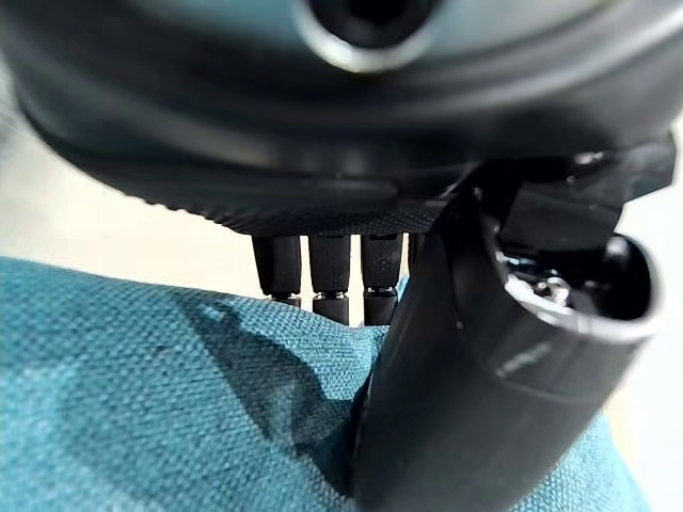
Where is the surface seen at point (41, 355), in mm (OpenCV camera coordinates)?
(-62, 17, 63)

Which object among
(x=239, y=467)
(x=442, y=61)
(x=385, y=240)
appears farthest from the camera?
(x=385, y=240)

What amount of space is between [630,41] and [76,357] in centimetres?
10.9

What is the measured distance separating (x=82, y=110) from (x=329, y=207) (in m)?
0.044

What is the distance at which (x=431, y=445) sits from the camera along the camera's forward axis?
2.79 inches

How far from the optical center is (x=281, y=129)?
0.177 feet

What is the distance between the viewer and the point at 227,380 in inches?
3.14

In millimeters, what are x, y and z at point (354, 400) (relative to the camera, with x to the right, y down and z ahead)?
(-1, 36, 89)

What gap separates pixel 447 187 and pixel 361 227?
28mm

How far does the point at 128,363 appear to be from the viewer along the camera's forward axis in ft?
0.232

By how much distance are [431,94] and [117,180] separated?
60 mm

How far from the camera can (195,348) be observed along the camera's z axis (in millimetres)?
79

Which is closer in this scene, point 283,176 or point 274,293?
point 283,176

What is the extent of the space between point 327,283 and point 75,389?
0.094 meters

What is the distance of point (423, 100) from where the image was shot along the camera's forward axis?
0.161 feet

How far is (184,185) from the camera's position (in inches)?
2.53

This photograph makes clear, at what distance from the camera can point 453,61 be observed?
4.5 cm

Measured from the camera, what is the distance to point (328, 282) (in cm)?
14.6

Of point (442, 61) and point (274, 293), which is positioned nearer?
point (442, 61)

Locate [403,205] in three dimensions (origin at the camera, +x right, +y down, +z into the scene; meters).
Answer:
(0.011, -0.014, 0.073)

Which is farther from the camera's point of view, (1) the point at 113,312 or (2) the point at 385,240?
(2) the point at 385,240

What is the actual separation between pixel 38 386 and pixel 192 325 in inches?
1.15

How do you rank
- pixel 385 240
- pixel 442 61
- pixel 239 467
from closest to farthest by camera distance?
pixel 442 61, pixel 239 467, pixel 385 240
